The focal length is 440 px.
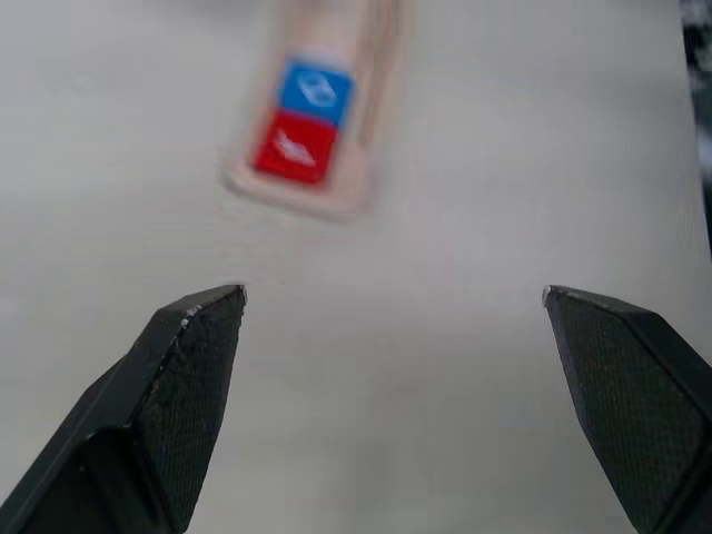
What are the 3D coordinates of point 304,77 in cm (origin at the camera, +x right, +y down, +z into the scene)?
(-2.3, -8.4, 19.1)

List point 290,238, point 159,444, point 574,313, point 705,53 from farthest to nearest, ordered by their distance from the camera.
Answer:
point 705,53, point 290,238, point 574,313, point 159,444

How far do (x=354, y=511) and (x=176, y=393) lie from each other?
85mm

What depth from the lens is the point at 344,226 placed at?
16.5 centimetres

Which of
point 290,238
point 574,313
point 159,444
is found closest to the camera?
point 159,444

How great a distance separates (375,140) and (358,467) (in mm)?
124

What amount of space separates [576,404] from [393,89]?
15.1 centimetres

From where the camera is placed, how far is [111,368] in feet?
0.215

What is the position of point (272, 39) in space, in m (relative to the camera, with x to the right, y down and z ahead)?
(-0.038, -0.104, 0.196)

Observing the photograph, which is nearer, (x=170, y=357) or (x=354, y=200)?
(x=170, y=357)

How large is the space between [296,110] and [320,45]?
4.0 centimetres

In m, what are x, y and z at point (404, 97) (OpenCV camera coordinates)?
(0.021, -0.075, 0.191)

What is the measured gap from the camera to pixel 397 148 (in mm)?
181

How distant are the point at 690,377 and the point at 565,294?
3.3 cm

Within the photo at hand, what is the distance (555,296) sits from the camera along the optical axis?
0.097 meters

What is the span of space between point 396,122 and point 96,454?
0.164 m

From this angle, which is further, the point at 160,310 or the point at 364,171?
the point at 364,171

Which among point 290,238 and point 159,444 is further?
point 290,238

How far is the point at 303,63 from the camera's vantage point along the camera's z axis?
0.193m

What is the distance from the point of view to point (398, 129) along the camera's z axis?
0.605 feet

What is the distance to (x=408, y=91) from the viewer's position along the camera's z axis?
192mm

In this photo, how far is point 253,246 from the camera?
6.15 inches

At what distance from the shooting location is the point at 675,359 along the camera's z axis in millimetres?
64
